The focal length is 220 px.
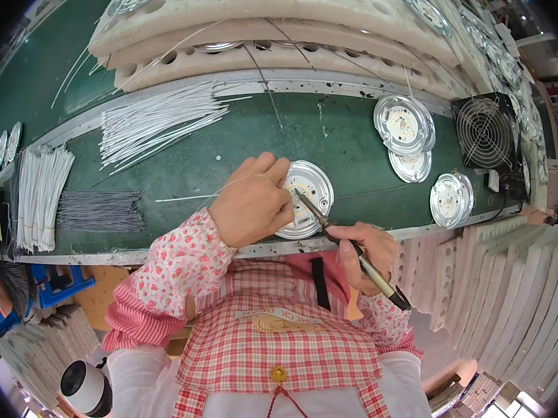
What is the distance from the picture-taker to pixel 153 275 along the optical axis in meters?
0.209

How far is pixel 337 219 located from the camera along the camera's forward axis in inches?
12.02

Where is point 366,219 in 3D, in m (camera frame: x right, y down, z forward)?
(0.135, 0.015, 0.312)

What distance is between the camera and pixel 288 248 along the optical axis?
30.0cm

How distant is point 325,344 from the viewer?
204 millimetres

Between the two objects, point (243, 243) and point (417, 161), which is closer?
point (243, 243)

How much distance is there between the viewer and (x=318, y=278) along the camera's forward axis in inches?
16.61

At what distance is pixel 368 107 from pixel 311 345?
13.74 inches

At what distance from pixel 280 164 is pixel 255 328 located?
7.77 inches

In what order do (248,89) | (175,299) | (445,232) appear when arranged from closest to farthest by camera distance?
(175,299)
(248,89)
(445,232)

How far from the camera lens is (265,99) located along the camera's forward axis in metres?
0.279

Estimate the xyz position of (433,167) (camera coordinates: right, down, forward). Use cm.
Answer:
(29.2, -8.2, 32.3)

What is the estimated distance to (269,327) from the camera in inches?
9.23

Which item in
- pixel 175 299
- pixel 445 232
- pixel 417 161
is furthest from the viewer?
pixel 445 232

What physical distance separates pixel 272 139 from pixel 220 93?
0.102m

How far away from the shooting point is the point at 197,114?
26.2 centimetres

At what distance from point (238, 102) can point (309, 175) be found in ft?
0.477

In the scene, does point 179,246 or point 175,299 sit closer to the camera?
point 179,246

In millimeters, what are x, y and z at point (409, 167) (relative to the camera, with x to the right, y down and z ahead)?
(223, -74, 313)

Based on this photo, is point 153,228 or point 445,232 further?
point 445,232

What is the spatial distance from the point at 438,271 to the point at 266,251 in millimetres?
616

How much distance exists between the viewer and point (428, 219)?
33.3 centimetres

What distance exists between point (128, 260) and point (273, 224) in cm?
24.1
